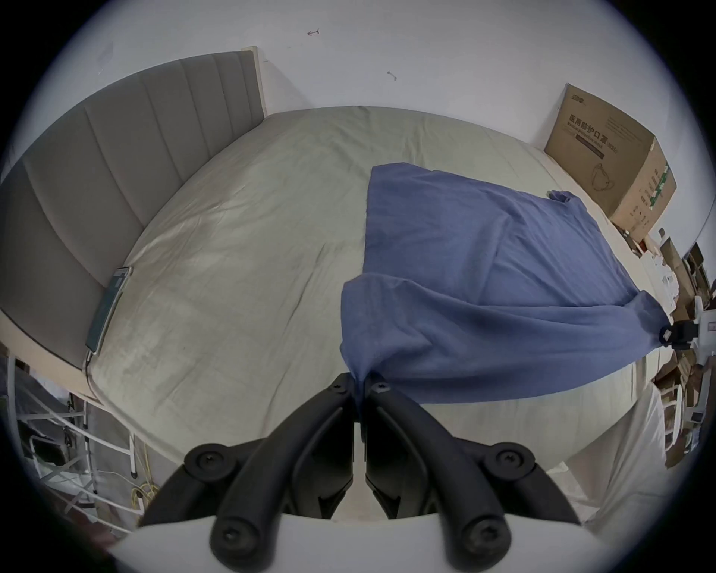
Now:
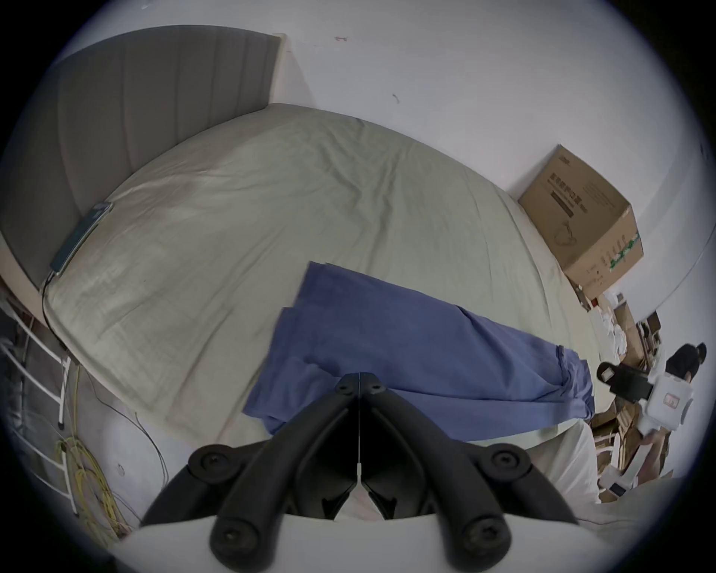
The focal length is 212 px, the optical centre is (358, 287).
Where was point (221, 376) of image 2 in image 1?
hidden
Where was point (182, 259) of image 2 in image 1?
[217, 315]
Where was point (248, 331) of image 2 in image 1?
[313, 387]
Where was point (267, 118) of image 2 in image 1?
[267, 131]
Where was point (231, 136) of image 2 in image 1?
[235, 161]
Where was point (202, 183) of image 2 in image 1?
[218, 221]
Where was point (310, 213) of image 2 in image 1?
[347, 224]
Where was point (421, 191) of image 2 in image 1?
[455, 167]
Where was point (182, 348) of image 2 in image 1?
[244, 418]
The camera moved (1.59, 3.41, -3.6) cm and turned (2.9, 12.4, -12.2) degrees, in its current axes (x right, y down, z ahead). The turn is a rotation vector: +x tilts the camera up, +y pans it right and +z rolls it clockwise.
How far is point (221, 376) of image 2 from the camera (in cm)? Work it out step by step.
Match in image 1: hidden, so can't triangulate
Depth ≈ 14.4 cm
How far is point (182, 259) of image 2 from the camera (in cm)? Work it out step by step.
Match in image 1: (217, 315)
Lens distortion: too large to triangulate
Depth ≈ 18.8 cm
